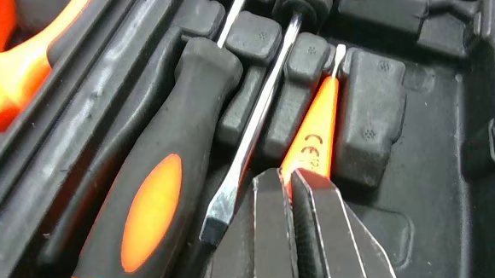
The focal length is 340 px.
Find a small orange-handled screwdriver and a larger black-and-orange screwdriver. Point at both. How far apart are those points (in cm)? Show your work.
Small orange-handled screwdriver: at (316, 130), depth ≈ 10.9 cm
Larger black-and-orange screwdriver: at (157, 209), depth ≈ 8.7 cm
Difference in the image plane ≈ 5.0 cm
Depth difference = 10.9 − 8.7 = 2.2 cm
Straight-line distance = √(difference in the image plane² + depth difference²) = √(5.0² + 2.2²) = 5.5 cm
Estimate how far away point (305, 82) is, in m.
0.118
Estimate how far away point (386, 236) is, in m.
0.111
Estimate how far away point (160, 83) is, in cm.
10.9
